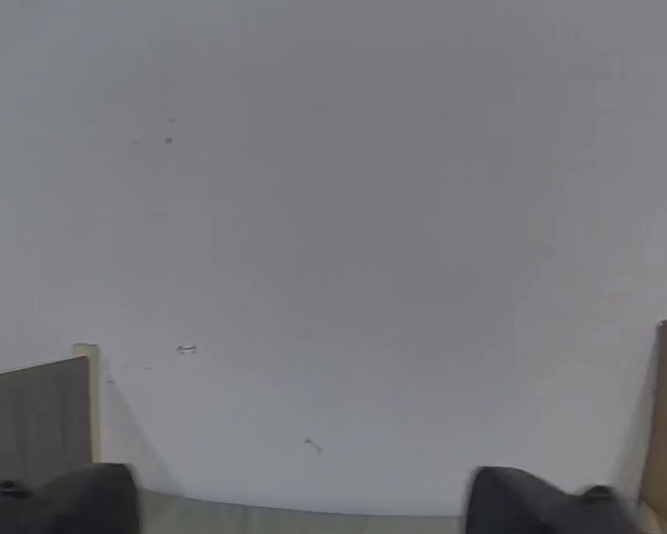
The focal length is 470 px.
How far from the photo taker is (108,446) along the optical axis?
1.129 m

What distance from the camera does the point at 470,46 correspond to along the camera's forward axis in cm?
114.2

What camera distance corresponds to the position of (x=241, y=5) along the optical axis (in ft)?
3.876

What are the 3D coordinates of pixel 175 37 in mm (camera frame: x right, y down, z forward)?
(-445, -661, 1186)

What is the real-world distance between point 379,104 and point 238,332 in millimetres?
676

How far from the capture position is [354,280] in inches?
44.32

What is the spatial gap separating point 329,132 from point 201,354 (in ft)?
2.116

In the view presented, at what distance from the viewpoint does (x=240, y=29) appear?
117.7 centimetres

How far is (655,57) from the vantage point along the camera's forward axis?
43.74 inches

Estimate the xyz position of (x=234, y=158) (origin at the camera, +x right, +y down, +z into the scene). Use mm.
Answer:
(-250, -278, 1156)

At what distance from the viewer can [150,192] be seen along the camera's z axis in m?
1.164

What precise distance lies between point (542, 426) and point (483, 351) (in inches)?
10.36

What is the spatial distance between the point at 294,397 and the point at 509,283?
59.9cm

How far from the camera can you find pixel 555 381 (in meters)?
1.089

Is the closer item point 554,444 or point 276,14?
point 554,444

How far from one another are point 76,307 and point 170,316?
292 mm

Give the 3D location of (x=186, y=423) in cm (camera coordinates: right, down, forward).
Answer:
(-37.7, 40.6, 112.5)

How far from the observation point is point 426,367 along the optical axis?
110.6cm

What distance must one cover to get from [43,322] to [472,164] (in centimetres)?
124.6
